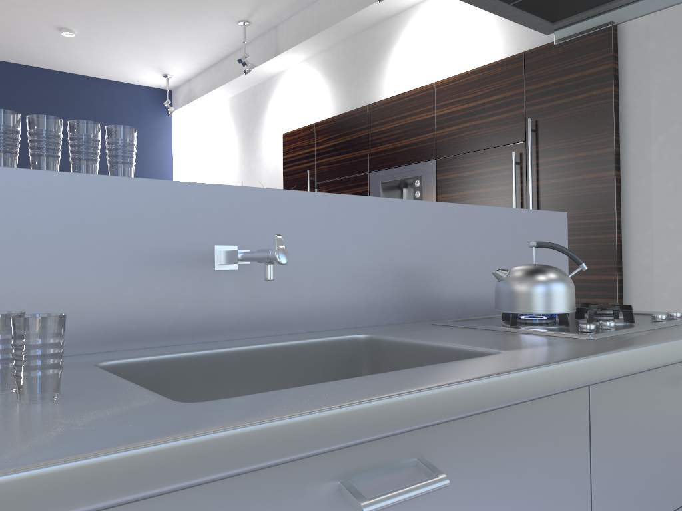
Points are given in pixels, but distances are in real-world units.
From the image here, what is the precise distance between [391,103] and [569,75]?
1620 mm

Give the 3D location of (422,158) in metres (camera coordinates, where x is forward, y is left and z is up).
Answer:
(4.66, -0.64, 0.77)

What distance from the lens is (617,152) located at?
3.45m

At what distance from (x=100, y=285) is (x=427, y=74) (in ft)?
12.9

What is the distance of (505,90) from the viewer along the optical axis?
4044 mm

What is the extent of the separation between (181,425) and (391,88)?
184 inches

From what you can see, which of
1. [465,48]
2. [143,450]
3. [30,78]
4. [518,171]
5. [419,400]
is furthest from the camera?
[30,78]

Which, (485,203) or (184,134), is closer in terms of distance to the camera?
(485,203)

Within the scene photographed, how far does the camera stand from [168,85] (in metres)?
7.82

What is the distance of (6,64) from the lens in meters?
6.84

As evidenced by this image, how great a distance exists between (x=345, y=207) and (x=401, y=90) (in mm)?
3488

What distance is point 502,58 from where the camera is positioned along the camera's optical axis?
406 centimetres

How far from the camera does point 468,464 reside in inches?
38.0

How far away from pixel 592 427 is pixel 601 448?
0.19ft

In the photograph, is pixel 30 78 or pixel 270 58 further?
pixel 30 78

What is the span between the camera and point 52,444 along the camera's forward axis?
62cm

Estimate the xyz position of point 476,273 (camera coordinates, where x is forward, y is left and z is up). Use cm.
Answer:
(207, -48, -6)

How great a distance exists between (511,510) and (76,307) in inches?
37.6

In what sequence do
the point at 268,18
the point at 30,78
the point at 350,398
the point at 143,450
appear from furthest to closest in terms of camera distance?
the point at 30,78 > the point at 268,18 > the point at 350,398 > the point at 143,450

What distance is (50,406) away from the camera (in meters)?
0.79

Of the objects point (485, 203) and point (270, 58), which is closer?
point (485, 203)

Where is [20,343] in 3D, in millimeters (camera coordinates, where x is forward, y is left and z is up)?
(800, 434, -120)

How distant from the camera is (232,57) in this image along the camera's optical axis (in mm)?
6674
